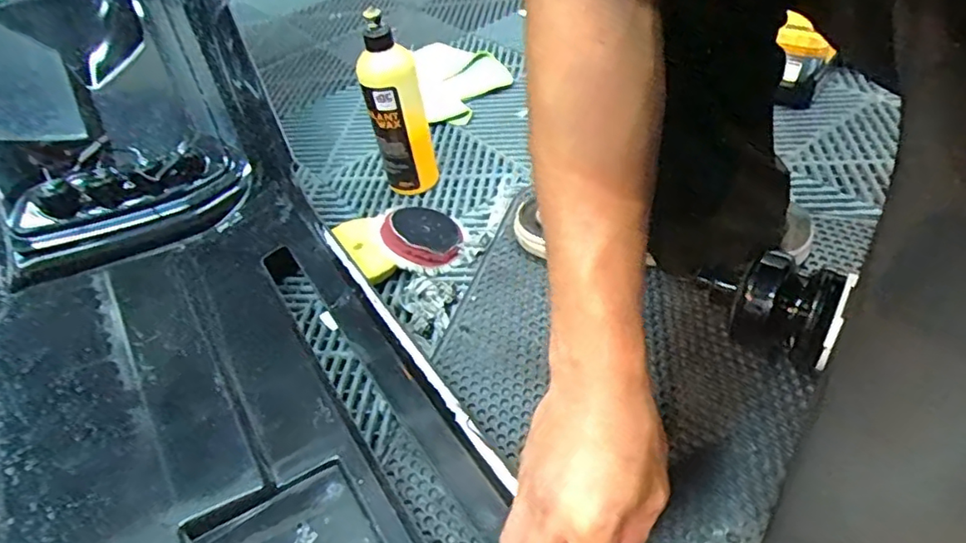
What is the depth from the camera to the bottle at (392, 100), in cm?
68.4
